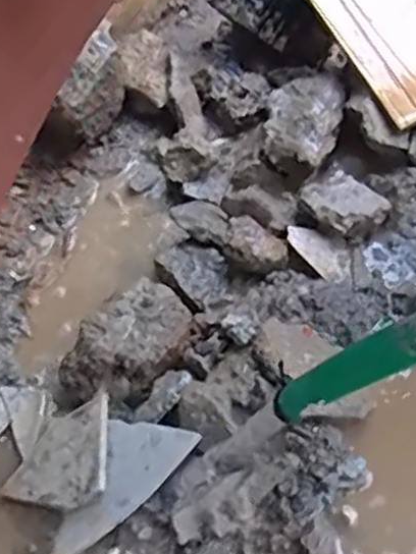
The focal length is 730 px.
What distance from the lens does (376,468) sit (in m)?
0.57

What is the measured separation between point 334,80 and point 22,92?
411mm

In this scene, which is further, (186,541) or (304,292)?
(304,292)

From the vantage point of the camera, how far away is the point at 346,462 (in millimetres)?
557

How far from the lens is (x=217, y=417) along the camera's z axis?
569 millimetres

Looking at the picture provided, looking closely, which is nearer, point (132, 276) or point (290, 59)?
point (132, 276)

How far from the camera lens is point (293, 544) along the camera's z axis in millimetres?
532

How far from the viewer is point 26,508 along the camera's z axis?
0.58 m

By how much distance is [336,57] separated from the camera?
2.621 ft

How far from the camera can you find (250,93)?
762mm

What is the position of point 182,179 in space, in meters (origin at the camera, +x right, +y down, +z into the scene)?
(-0.024, -0.094, 0.719)

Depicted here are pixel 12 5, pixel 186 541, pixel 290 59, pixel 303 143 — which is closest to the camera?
pixel 12 5

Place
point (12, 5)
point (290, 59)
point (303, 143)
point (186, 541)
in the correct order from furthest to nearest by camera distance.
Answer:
1. point (290, 59)
2. point (303, 143)
3. point (186, 541)
4. point (12, 5)

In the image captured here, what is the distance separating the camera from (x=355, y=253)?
67.4 centimetres

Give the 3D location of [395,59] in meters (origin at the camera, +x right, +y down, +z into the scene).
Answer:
(0.188, -0.218, 0.727)

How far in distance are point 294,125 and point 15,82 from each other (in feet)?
1.20

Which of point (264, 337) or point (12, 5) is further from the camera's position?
point (264, 337)

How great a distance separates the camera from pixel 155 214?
0.73 metres

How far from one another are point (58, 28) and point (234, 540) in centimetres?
37.8

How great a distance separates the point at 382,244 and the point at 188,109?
24.9 centimetres

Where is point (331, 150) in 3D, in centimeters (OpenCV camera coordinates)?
(12.4, -12.6, 72.0)

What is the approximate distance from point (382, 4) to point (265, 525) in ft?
1.75

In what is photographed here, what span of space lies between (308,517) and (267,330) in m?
0.16
